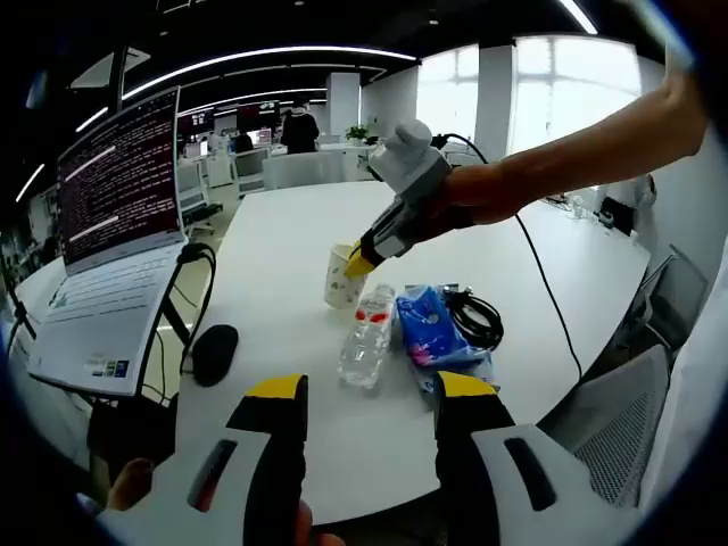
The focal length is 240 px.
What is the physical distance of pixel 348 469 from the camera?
0.592 ft

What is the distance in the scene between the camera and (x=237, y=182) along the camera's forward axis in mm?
2091

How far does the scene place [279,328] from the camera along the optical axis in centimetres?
34.3

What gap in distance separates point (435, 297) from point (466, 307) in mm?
91

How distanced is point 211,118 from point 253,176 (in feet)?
5.140

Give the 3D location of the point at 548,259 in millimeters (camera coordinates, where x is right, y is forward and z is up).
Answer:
(515, 558, 31)

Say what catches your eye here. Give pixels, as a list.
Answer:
- mesh-backed chair (620, 427)
- open laptop (107, 245)

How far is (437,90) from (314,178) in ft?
12.332

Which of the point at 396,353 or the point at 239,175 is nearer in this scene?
the point at 396,353

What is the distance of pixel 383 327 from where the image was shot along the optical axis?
29.1 cm

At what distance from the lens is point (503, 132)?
235.4 cm

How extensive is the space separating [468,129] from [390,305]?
3742 mm

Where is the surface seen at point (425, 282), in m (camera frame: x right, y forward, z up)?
(0.105, 0.455, -0.023)

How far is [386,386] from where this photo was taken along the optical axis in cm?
27.0

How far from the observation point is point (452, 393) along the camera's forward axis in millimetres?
83

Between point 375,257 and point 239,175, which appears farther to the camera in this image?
point 239,175

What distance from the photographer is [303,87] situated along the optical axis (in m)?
4.563
